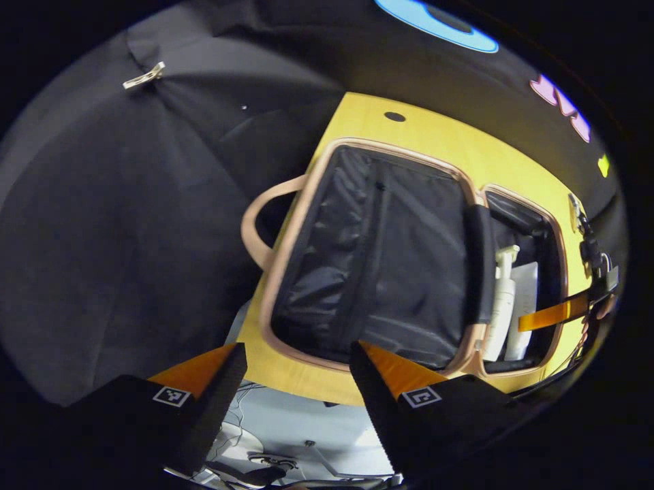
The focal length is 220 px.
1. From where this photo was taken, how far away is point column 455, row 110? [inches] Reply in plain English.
Somewhere near 16 inches.
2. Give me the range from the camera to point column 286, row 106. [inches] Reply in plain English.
I'd estimate 21 inches.
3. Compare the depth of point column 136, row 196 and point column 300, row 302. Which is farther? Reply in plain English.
Looks like point column 136, row 196.
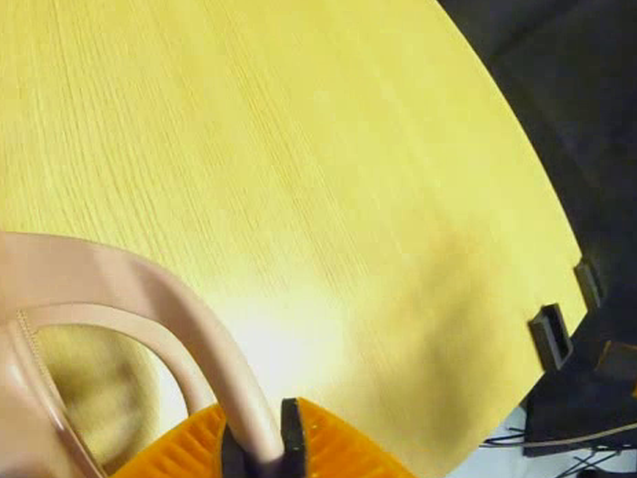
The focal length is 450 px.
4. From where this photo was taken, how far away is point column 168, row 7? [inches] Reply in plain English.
Somewhere near 12 inches.
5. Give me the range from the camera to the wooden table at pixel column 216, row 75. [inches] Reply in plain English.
I'd estimate 13 inches.
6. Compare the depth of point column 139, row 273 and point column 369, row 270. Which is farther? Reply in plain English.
Looks like point column 369, row 270.
